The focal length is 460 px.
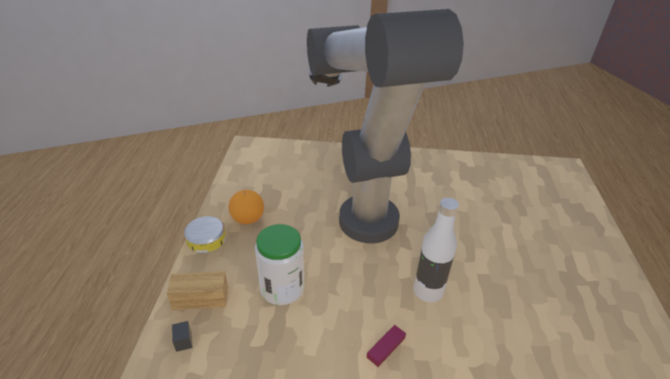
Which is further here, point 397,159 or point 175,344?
point 397,159

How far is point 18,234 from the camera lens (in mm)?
2262

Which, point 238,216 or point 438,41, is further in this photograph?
point 238,216

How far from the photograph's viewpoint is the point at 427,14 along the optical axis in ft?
2.134

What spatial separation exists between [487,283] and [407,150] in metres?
0.319

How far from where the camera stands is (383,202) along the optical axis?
97.6cm

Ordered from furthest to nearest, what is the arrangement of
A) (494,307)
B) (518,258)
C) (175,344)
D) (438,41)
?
(518,258) → (494,307) → (175,344) → (438,41)

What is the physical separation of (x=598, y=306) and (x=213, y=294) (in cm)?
74.2

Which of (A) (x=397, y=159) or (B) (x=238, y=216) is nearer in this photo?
(A) (x=397, y=159)

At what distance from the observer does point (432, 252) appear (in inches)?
31.84

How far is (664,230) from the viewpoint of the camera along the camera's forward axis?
2383 mm

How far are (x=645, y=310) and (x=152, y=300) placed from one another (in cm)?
178.4

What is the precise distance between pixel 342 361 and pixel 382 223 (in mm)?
323

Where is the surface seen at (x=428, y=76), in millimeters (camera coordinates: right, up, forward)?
(137, 166, 667)

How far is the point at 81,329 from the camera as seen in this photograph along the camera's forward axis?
185.8 centimetres

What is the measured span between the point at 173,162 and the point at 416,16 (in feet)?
7.769

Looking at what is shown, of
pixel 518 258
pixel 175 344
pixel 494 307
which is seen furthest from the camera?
pixel 518 258

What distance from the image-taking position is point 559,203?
3.702ft

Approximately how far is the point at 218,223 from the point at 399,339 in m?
0.458

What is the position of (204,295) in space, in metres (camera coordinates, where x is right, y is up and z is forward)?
(-0.242, -0.197, 0.847)

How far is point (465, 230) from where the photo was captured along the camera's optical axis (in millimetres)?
1046

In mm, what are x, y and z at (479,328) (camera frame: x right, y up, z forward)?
(268, -258, 849)

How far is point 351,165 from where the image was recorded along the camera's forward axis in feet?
2.967
